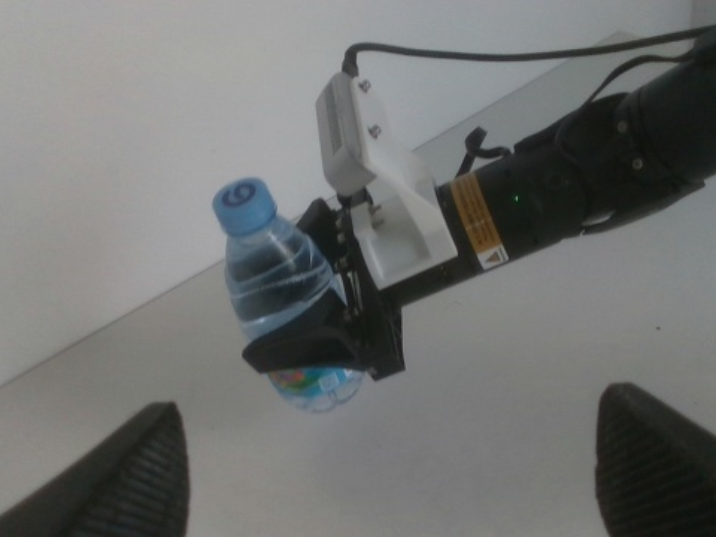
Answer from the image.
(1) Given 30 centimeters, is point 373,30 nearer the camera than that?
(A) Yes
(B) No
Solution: B
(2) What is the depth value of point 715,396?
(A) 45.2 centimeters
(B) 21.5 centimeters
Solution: A
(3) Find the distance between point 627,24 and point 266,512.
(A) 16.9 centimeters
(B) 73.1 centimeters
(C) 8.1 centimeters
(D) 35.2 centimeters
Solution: B
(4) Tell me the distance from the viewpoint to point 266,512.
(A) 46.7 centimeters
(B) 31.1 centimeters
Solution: A
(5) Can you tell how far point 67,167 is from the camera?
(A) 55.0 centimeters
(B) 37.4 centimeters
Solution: A
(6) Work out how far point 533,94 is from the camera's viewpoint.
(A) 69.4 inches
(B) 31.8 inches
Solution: B
